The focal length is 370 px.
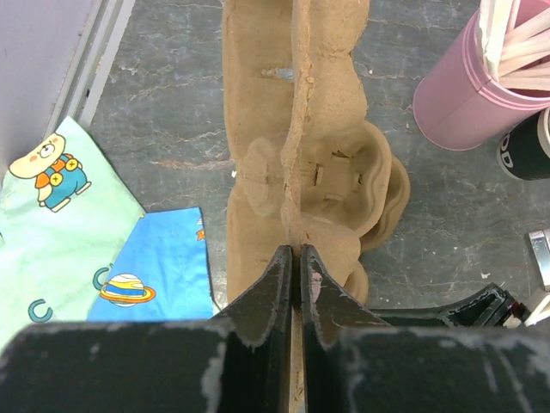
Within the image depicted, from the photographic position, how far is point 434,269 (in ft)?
1.37

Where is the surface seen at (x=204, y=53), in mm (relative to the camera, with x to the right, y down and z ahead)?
(-85, -186, 460)

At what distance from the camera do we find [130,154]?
0.45 m

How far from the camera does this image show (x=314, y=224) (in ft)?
0.53

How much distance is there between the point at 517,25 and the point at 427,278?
26.9 cm

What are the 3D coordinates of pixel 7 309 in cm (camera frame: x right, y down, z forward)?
(-30.0, 11.6, 43.7)

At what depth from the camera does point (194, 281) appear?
1.396 ft

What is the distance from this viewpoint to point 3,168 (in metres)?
0.47

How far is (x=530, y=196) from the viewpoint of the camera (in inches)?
16.54

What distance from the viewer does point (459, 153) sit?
43.0cm

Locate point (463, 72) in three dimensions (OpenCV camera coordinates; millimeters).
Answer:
(163, -116, 309)

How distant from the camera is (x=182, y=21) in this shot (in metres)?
0.47

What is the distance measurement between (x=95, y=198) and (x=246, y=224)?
0.32m

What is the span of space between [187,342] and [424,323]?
10.53 inches

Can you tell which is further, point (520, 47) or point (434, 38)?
point (434, 38)

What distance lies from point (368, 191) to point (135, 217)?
11.86 inches

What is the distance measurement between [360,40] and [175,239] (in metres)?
0.33

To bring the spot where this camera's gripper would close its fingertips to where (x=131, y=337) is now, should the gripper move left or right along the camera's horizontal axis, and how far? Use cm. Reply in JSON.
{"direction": "left", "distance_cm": 2.2}

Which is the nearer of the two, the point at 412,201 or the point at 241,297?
the point at 241,297

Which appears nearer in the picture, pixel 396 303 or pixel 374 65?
pixel 396 303

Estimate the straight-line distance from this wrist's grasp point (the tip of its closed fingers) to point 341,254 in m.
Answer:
0.04

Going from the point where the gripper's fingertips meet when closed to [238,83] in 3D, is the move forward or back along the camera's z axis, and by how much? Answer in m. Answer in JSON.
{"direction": "forward", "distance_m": 0.024}

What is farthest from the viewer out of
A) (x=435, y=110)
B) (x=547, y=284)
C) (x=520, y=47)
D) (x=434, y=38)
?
(x=434, y=38)

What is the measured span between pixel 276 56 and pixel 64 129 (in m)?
0.39

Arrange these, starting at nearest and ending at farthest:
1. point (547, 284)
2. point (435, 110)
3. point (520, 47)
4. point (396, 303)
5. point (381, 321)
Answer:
point (381, 321), point (547, 284), point (520, 47), point (435, 110), point (396, 303)

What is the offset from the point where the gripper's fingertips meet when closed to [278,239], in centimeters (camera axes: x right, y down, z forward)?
(-0.7, -0.4, 2.3)

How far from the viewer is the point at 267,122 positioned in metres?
0.17
